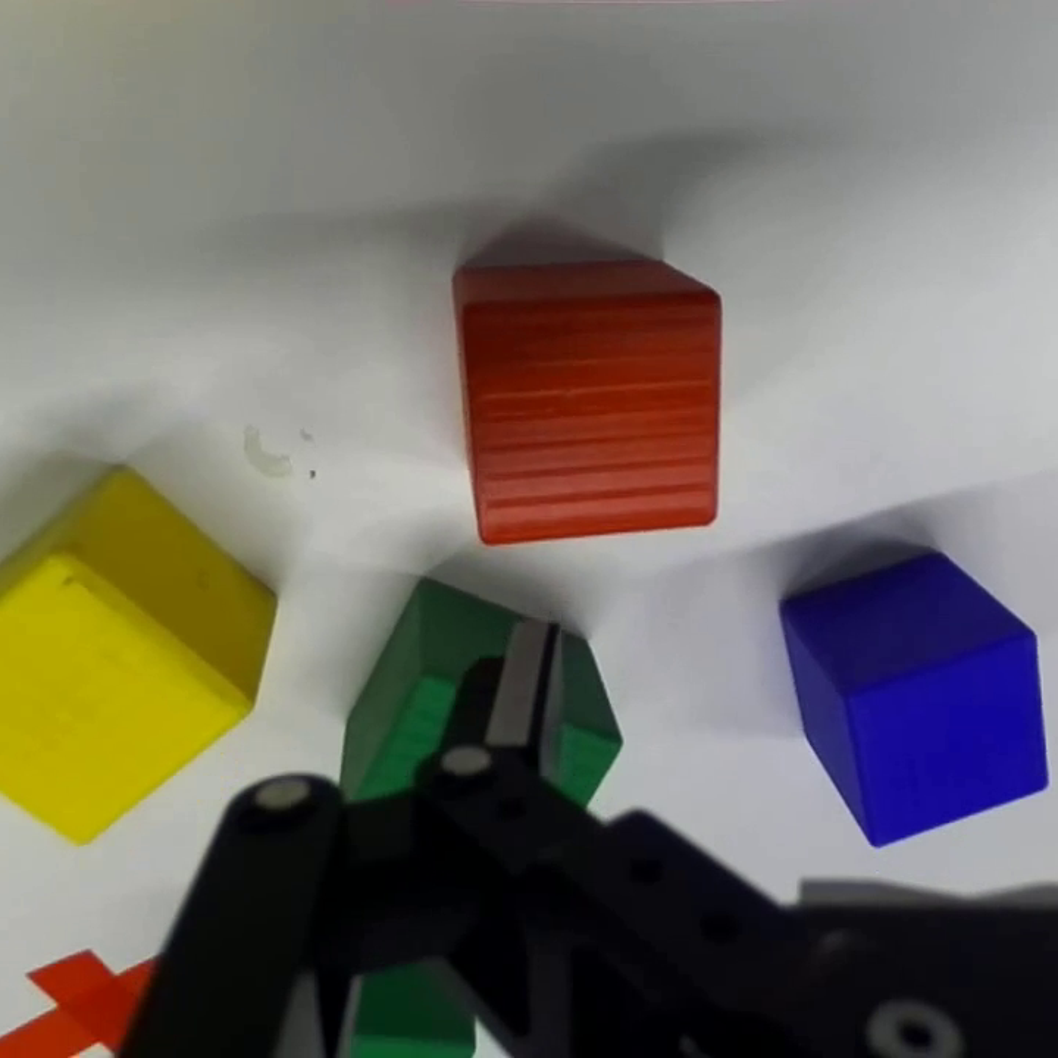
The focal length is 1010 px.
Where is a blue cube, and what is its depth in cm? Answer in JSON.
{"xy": [922, 706], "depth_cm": 24.0}
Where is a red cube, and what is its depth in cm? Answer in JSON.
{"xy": [592, 404], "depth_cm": 19.5}
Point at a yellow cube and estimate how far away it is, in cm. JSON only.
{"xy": [71, 667], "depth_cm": 19.4}
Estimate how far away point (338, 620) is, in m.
0.255
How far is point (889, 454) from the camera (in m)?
0.268
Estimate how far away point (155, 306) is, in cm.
21.8
